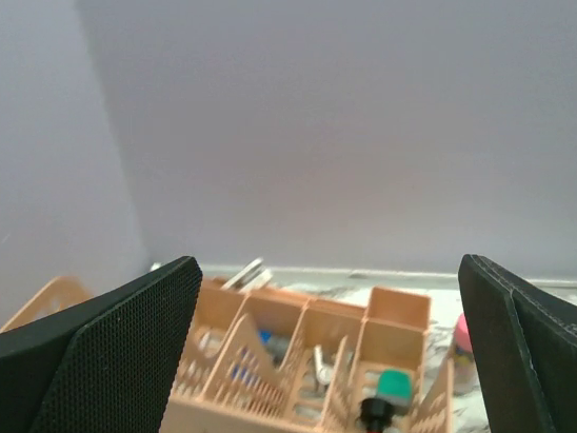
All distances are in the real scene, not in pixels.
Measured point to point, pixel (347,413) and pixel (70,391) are 52.6 centimetres apart.
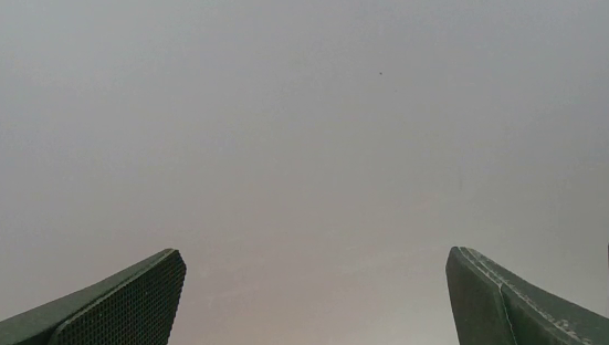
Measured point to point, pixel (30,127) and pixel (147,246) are 20.1 centimetres apart.
